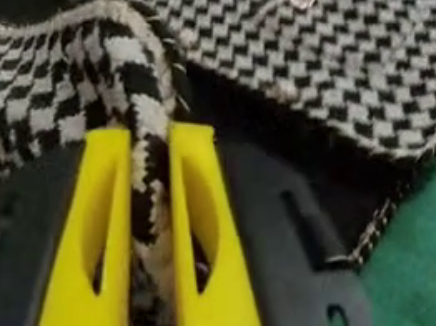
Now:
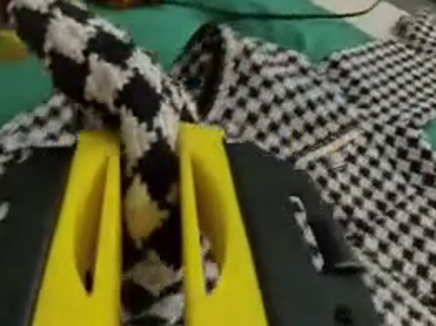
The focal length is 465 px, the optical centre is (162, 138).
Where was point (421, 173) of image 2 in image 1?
out of view
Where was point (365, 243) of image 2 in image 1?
out of view
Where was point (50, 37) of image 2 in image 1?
moved
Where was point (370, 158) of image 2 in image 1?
out of view
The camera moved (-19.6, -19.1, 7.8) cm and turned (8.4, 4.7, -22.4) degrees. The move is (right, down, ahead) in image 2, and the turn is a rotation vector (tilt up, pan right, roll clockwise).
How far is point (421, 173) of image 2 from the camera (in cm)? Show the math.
Same point in image 1: out of view, so can't triangulate
Estimated depth ≈ 53.7 cm
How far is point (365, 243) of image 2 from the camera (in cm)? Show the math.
Same point in image 1: out of view, so can't triangulate
Estimated depth ≈ 45.9 cm
